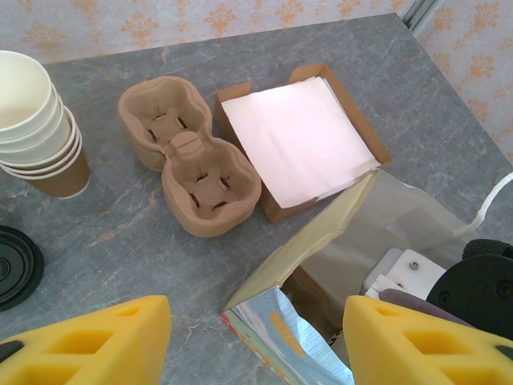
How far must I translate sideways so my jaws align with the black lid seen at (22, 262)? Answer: left: 263 mm
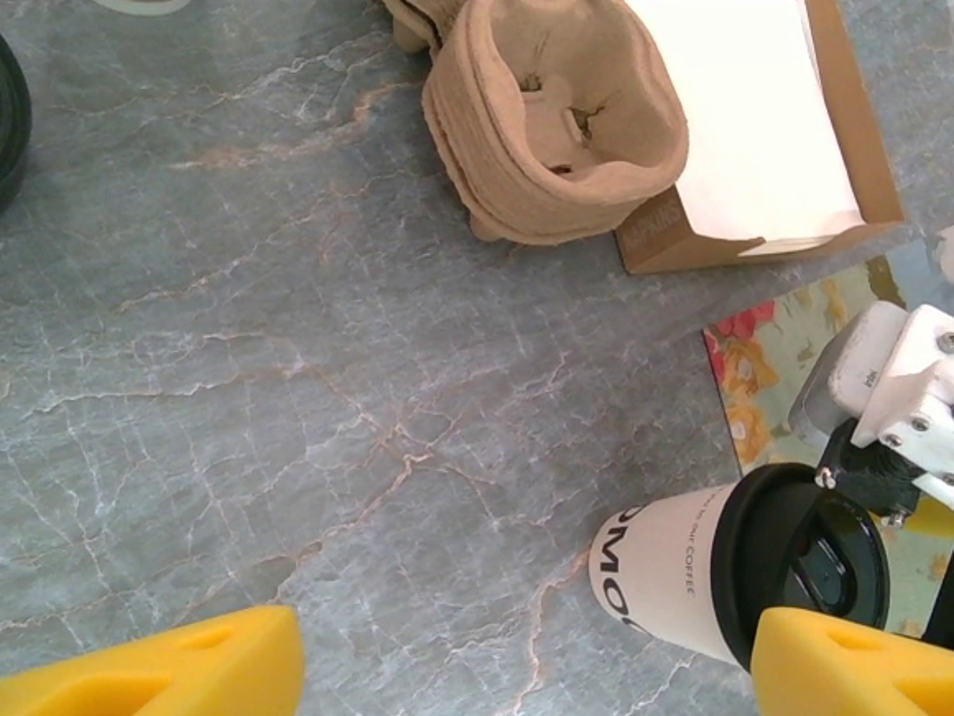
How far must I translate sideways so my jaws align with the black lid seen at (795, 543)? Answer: right: 97 mm
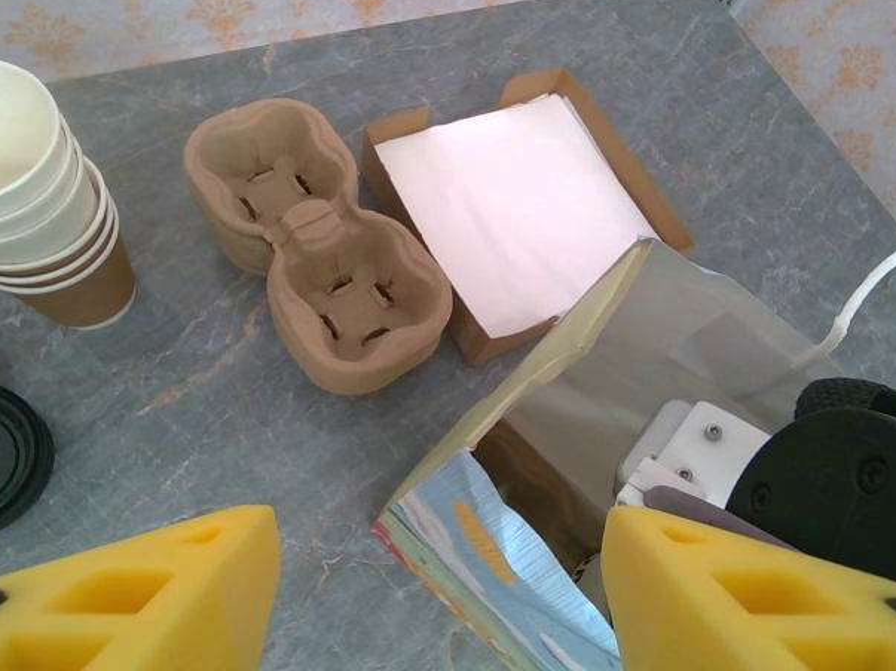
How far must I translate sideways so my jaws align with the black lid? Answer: left: 261 mm
